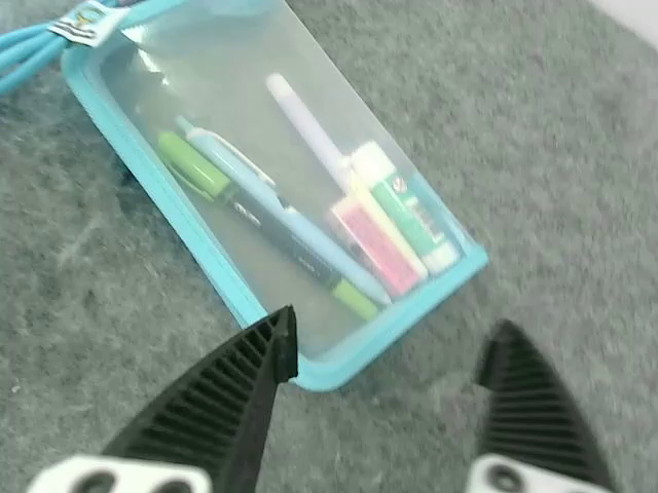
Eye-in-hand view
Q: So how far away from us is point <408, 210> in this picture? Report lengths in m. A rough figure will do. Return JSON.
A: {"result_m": 0.26}
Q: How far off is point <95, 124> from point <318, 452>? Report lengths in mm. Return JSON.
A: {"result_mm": 194}
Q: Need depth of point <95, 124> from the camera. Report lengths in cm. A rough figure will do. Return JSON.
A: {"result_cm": 23}
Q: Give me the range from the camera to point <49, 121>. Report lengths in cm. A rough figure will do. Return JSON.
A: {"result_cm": 23}
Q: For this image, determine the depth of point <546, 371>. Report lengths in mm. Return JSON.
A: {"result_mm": 103}
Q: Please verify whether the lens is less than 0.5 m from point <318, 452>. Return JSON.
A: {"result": true}
